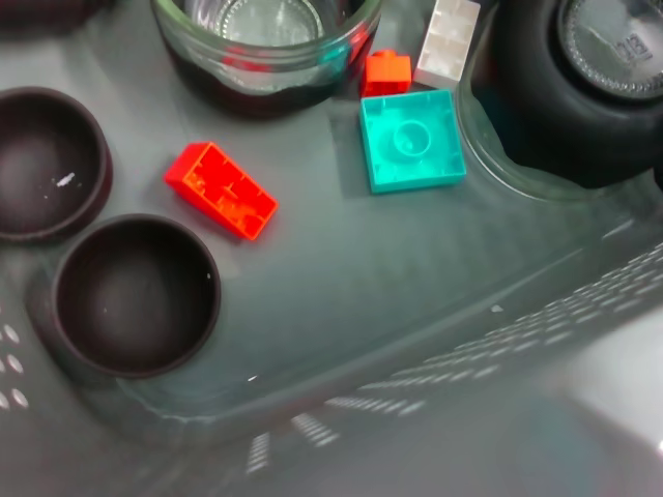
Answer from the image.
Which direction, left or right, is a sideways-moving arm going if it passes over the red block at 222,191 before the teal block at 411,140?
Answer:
Right.
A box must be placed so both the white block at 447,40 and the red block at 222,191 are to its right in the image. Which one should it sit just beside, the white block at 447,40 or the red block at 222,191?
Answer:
The red block.
